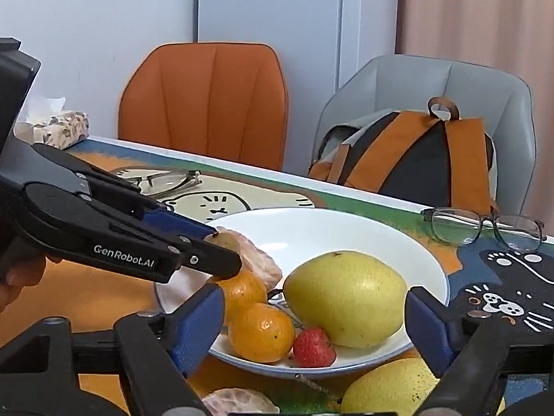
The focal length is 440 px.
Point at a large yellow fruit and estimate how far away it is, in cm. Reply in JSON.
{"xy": [351, 294], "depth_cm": 25.2}
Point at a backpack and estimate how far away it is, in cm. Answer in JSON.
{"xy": [415, 157], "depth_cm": 76.7}
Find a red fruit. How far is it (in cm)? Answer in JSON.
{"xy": [312, 347], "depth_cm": 24.0}
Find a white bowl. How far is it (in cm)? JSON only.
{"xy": [292, 236], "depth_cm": 38.2}
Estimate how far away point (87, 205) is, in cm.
20.4
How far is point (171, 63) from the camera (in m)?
1.18
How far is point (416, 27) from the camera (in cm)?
144.8
